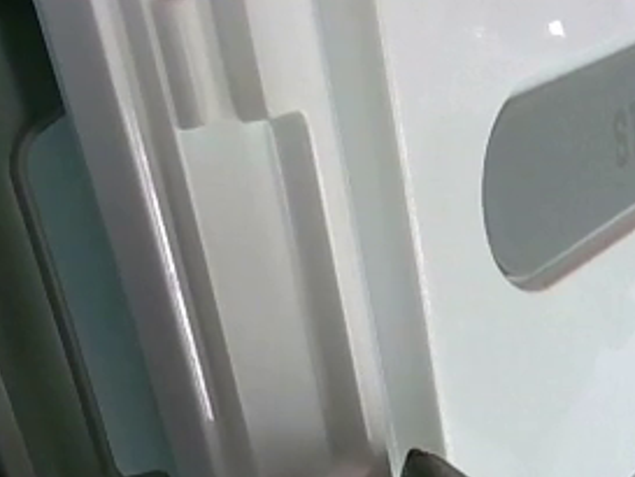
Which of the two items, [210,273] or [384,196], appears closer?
[210,273]

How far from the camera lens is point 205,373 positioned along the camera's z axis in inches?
4.71

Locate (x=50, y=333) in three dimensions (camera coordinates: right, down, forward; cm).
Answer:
(-4.0, 1.4, 13.4)

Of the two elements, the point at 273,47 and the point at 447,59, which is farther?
the point at 447,59

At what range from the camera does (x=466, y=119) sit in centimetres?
15.1

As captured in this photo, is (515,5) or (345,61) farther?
(515,5)

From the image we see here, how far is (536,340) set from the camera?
0.17 m

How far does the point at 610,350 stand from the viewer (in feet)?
0.64

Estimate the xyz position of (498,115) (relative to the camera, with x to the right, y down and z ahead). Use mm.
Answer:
(30, -20, 158)

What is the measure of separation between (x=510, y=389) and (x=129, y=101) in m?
0.09

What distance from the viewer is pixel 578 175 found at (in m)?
0.18

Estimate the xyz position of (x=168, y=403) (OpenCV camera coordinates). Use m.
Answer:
(-0.020, 0.022, 0.121)

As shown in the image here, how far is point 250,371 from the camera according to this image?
0.12 metres

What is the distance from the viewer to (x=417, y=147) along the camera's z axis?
14.2 centimetres

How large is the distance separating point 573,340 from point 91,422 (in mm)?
95

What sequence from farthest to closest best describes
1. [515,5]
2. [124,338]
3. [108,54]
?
[515,5], [124,338], [108,54]

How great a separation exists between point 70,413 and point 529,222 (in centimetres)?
8.6

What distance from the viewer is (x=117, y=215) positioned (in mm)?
114

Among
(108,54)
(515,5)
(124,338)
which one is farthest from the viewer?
(515,5)

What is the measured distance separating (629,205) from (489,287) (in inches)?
2.09

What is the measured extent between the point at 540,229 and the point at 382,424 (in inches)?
2.12

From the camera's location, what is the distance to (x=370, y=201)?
13.5cm

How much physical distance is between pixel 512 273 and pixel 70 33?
0.09m
